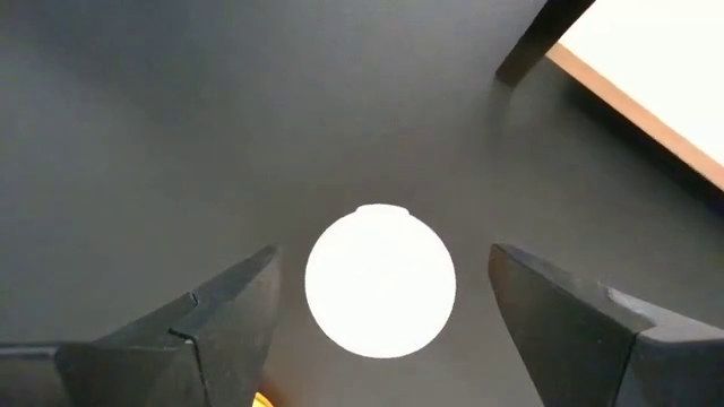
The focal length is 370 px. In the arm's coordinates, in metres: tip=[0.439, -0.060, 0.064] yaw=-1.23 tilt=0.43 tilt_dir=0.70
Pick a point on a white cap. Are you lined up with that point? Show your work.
White cap: at (380, 280)
Spot straight below the gripper: (396, 265)
Gap right in the picture ~ -0.005 m
Gap up in the picture ~ -0.005 m
Picture right, in the arm's axes = (cos(yaw), sin(yaw)) = (cos(-1.23), sin(-1.23)) = (0.334, -0.942)
Picture up, in the arm's axes = (-sin(yaw), cos(yaw)) = (0.942, 0.334)
Move = gap right * picture right + gap up * picture up = -0.005 * (0.334, -0.942) + (-0.005) * (0.942, 0.334) = (-0.006, 0.003) m
New position = tip + move = (0.439, -0.060) + (-0.006, 0.003) = (0.433, -0.057) m
Distance to move = sqrt((-0.006)**2 + 0.003**2) = 0.007 m
Lined up (within 0.02 m)? 0.007 < 0.02, so yes
